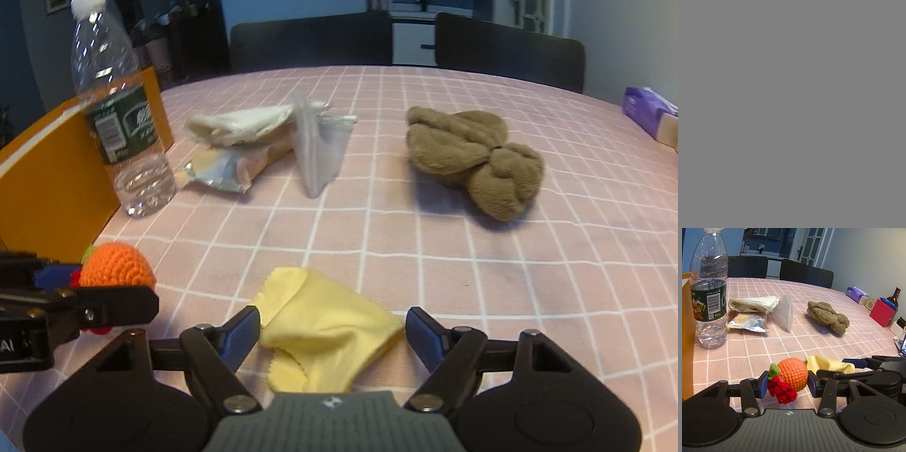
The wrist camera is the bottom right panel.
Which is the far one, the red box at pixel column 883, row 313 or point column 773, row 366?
The red box at pixel column 883, row 313, it's more distant.

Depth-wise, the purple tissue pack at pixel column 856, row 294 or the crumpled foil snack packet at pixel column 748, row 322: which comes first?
I'd say the crumpled foil snack packet.

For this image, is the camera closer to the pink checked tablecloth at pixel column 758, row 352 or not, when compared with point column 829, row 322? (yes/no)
Yes.

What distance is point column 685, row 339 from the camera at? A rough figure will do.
I'd estimate 15 centimeters.

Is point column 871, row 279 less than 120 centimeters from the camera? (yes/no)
Yes.

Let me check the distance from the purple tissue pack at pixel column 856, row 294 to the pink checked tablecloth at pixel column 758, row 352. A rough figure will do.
My estimate is 83 centimeters.

